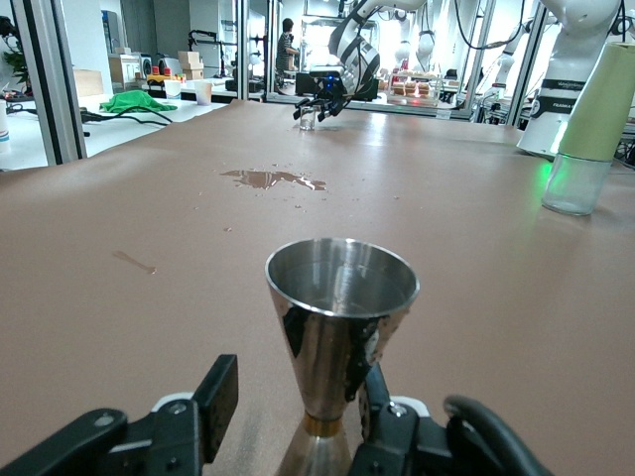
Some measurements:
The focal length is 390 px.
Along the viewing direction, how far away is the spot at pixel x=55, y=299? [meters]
approx. 0.285 m

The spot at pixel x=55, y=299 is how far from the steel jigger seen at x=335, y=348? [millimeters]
approx. 270 mm

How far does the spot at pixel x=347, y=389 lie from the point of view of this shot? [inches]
approx. 4.9 in

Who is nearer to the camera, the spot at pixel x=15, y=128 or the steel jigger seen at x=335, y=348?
the steel jigger seen at x=335, y=348

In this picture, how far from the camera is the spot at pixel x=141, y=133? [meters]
approx. 0.927 m

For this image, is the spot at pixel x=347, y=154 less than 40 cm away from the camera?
no

